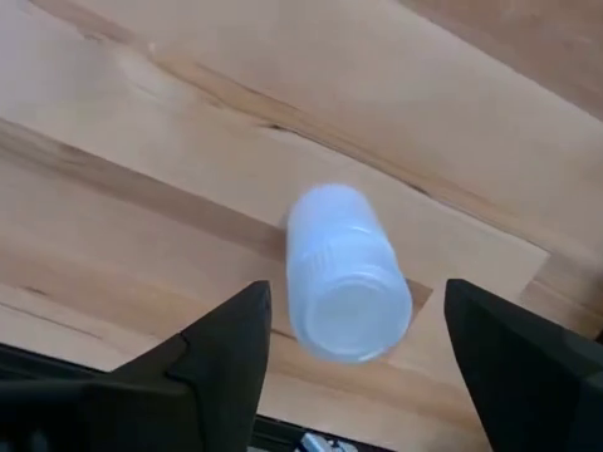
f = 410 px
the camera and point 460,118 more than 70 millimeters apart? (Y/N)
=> Y
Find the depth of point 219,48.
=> It's roughly 13.4 centimeters from the lens.
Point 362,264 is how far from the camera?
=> Estimated at 10.2 centimeters.
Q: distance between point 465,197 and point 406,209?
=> They're about 2.4 centimeters apart.
